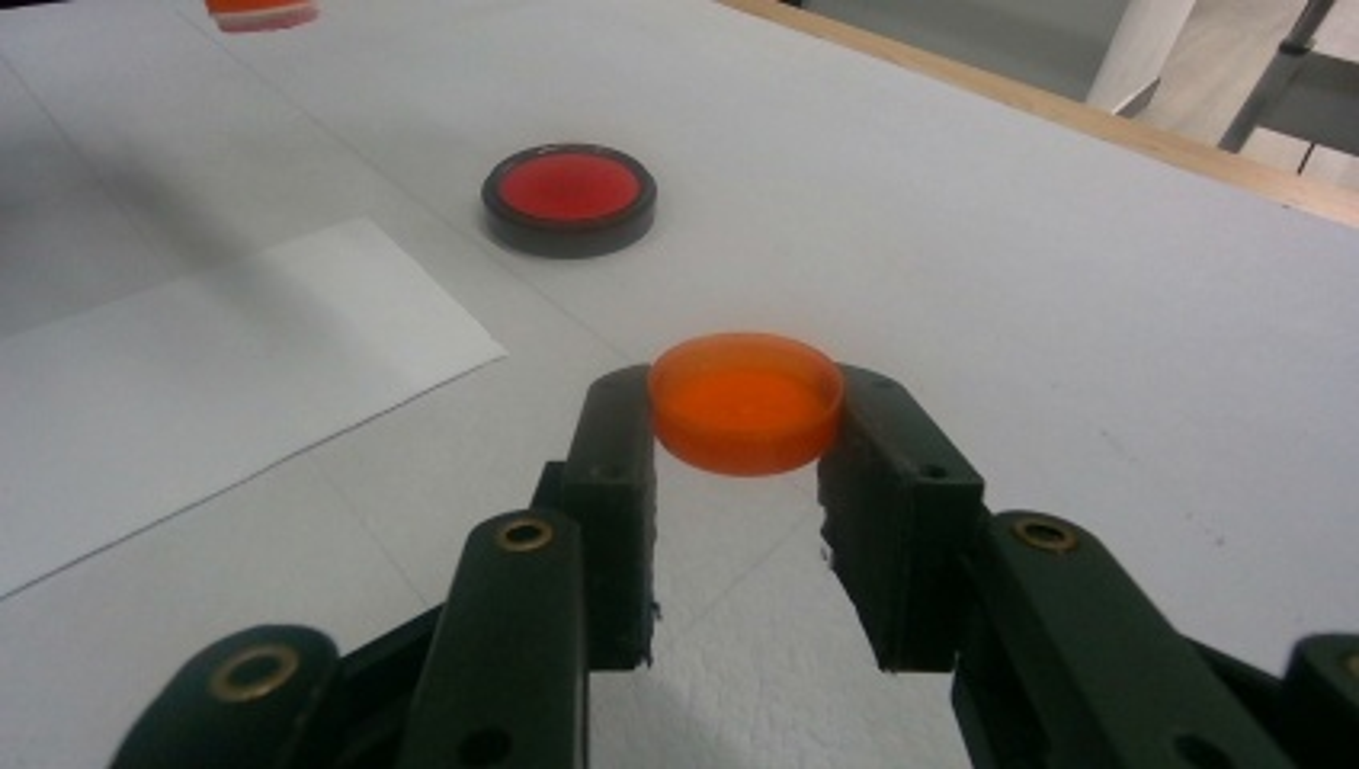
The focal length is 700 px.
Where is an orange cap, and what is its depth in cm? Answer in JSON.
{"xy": [745, 398], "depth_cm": 8.8}
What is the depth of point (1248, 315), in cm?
25.7
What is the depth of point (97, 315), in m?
0.229
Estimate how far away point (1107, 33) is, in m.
1.362
